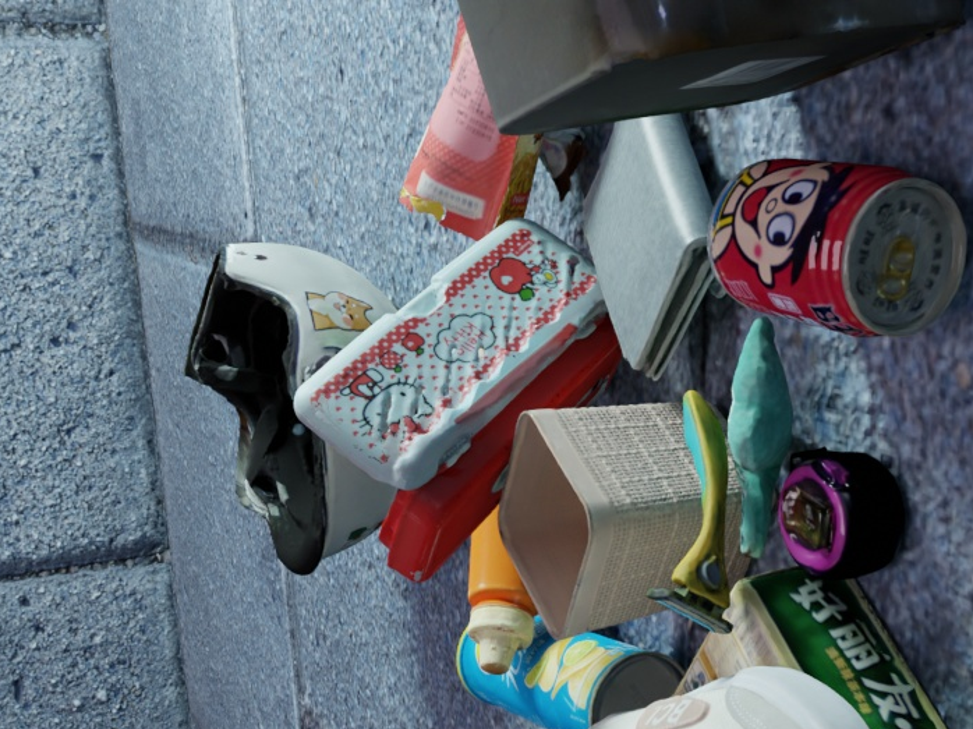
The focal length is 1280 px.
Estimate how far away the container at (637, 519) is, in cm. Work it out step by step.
Edges: (497, 517), (741, 517)
Actual size ≈ 12.5 cm
Size in the image = 741 - 497 = 244 px
Distance from the camera = focal length * actual size / size in the image = 1280 * 12.5 / 244 = 65.6 cm
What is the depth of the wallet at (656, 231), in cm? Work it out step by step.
Edges: (615, 122), (683, 334)
Actual size ≈ 11.7 cm
Size in the image = sqrt((683 - 615)^2 + (334 - 122)^2) = 223 px
Distance from the camera = focal length * actual size / size in the image = 1280 * 11.7 / 223 = 67.2 cm
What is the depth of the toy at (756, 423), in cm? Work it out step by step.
Edges: (759, 317), (758, 558)
Actual size ≈ 11.1 cm
Size in the image = sqrt((759 - 758)^2 + (558 - 317)^2) = 241 px
Distance from the camera = focal length * actual size / size in the image = 1280 * 11.1 / 241 = 59.0 cm
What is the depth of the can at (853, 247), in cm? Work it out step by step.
Edges: (708, 247), (967, 247)
Actual size ≈ 10.5 cm
Size in the image = 967 - 708 = 259 px
Distance from the camera = focal length * actual size / size in the image = 1280 * 10.5 / 259 = 51.9 cm
